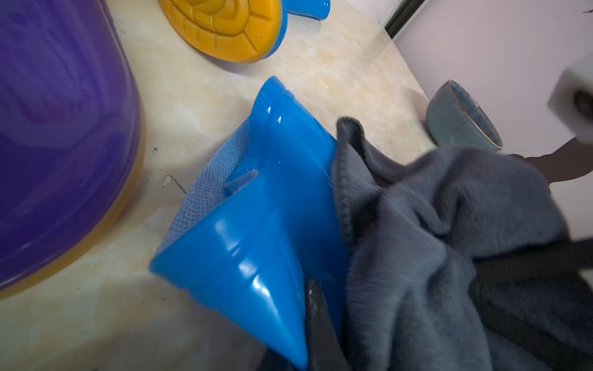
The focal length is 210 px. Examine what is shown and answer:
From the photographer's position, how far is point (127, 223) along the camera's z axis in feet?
0.35

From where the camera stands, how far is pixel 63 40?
0.08 m

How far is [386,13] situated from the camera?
2.050 ft

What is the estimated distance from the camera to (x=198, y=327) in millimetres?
102

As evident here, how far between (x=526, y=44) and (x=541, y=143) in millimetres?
195

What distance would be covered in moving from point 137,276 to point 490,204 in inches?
6.70

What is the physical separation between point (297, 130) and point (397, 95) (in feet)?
1.19

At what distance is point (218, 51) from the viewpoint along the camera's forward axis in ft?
0.55

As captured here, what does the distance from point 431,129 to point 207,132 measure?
1.255 ft

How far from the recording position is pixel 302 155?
0.378 feet

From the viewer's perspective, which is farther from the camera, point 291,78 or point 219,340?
point 291,78

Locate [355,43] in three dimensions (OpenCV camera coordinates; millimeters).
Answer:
(115, -252, 412)

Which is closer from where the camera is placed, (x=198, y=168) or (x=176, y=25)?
(x=198, y=168)

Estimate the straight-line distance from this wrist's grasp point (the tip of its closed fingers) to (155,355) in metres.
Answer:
0.07

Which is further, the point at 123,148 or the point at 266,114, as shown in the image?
the point at 266,114

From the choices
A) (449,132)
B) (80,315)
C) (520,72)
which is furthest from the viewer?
(520,72)

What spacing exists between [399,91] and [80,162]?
470 mm

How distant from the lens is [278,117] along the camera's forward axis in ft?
0.38

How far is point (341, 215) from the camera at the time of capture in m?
0.10

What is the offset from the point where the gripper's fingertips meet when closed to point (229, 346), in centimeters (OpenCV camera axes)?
(-3.5, 2.9, 1.0)

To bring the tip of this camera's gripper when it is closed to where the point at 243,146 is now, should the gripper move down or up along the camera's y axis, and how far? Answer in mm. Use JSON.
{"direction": "up", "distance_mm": 69}

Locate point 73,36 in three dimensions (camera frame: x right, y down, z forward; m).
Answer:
(-0.091, -0.054, 0.084)

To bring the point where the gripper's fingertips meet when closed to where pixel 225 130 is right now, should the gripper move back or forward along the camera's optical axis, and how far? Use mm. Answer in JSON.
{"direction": "forward", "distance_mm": 65}

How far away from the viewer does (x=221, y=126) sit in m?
0.16

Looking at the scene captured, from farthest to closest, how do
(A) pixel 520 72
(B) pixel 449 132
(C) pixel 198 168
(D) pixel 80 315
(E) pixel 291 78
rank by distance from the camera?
1. (A) pixel 520 72
2. (B) pixel 449 132
3. (E) pixel 291 78
4. (C) pixel 198 168
5. (D) pixel 80 315

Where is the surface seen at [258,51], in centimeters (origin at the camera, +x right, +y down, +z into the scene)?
(-3.0, -9.3, 16.1)

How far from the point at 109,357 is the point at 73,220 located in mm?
56
